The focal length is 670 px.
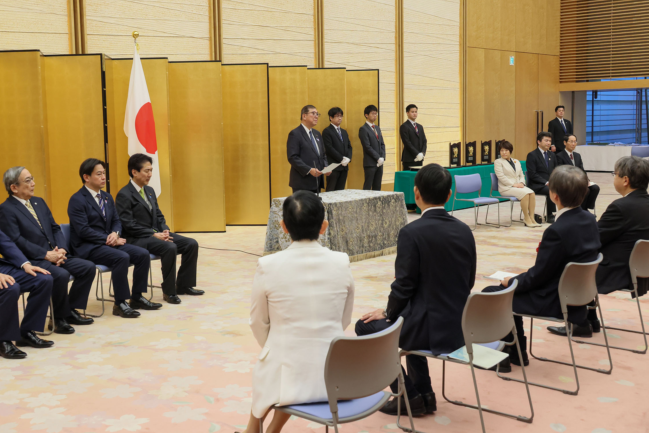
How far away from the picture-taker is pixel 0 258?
4303mm

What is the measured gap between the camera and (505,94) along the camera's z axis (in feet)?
49.6

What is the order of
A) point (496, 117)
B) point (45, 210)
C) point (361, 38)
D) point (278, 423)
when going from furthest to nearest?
point (496, 117)
point (361, 38)
point (45, 210)
point (278, 423)

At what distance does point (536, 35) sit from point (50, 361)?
571 inches

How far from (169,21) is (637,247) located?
6.67m

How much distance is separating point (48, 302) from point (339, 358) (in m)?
2.82

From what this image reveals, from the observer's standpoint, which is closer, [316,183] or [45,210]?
[45,210]

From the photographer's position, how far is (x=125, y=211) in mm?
5437

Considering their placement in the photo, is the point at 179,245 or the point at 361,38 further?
the point at 361,38

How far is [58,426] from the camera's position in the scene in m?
3.12

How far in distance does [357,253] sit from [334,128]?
291 centimetres

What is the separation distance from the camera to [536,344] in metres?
4.29

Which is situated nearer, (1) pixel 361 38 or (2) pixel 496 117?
(1) pixel 361 38

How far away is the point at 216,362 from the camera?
3990 mm

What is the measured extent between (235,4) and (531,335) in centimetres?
712

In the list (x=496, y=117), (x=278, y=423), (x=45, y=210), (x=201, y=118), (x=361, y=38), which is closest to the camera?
(x=278, y=423)

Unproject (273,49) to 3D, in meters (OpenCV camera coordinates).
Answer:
(-0.77, -2.52, 10.03)

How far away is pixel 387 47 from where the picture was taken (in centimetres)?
1200

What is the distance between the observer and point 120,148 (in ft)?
26.0

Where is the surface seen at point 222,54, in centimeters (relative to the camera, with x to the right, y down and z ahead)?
(-143, -228, 936)

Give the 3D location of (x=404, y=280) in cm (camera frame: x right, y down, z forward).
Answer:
(36, 28, 298)

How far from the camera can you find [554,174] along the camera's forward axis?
12.6ft

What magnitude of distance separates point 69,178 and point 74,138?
447mm
